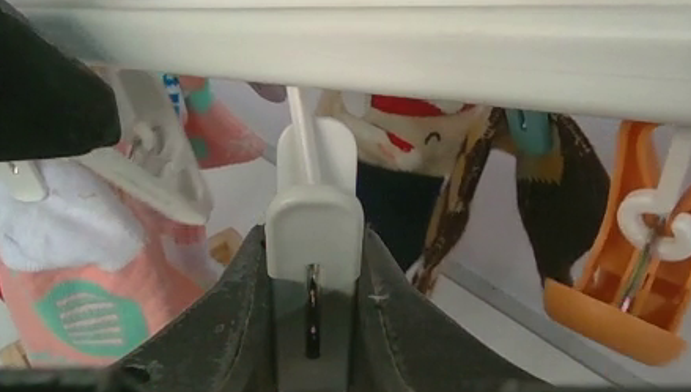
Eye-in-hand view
- Is it more than 30 cm from the camera to the point at 32,55?
[A] No [B] Yes
- [A] No
- Checking: how far is the point at 188,16 from my camera right now?
[A] 6 cm [B] 1 cm [C] 3 cm [D] 13 cm
- [D] 13 cm
- If I'm looking through this camera, how far away is the point at 84,145?
[A] 4 cm [B] 14 cm [C] 8 cm [D] 26 cm
- [B] 14 cm
- Say the depth of the point at 364,246.
[A] 13 cm [B] 7 cm [C] 4 cm [D] 23 cm
- [A] 13 cm
- Please tell me whether the point at 290,328 or the point at 583,353 is farther from the camera.
[A] the point at 290,328 [B] the point at 583,353
- [B] the point at 583,353
- How far does the point at 112,173 lie from the point of view of this shot?
[A] 21 cm [B] 41 cm
- [A] 21 cm
